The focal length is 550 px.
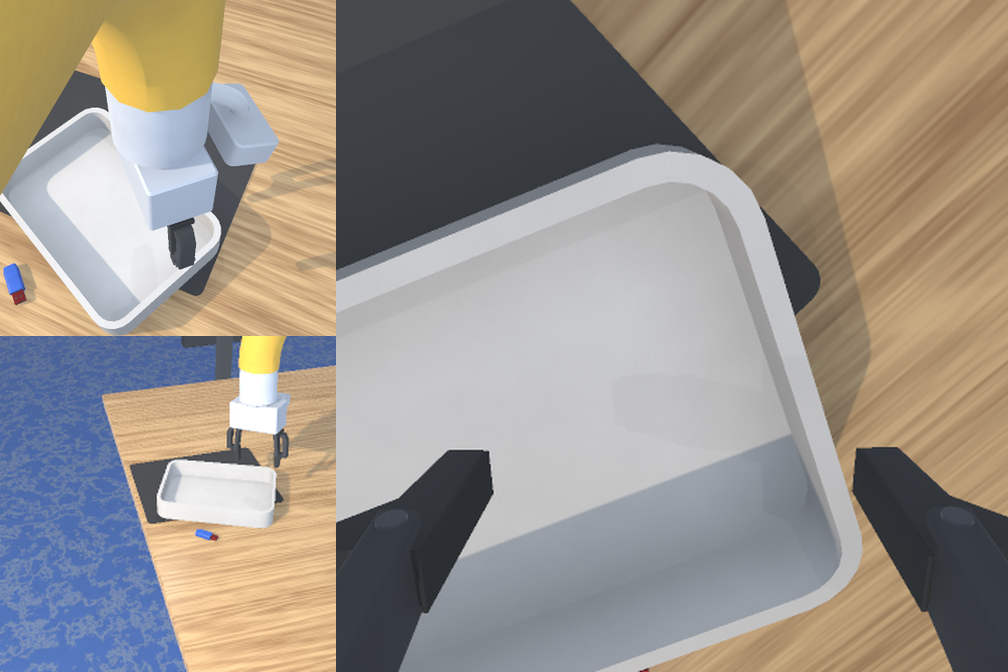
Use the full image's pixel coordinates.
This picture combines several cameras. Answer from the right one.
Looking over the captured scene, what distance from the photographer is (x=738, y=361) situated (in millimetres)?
191

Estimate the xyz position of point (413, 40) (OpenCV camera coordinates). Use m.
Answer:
(-0.070, -0.080, 0.148)

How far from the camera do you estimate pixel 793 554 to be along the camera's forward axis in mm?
205

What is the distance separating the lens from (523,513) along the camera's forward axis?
0.205 m

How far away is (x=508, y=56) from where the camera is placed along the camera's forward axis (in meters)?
0.152

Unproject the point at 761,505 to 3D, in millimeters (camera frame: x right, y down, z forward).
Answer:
(34, 66, 215)

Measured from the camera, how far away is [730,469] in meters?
0.207

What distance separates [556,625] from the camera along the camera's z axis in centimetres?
21.6

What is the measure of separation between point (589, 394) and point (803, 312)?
0.080 metres

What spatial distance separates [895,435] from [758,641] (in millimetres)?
115

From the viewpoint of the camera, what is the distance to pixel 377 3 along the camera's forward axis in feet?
0.472

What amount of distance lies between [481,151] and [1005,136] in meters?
0.163

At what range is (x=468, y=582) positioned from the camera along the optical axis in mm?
214

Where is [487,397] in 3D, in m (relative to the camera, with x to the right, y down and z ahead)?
(-0.062, 0.021, 0.186)

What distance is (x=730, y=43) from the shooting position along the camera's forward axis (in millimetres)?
159
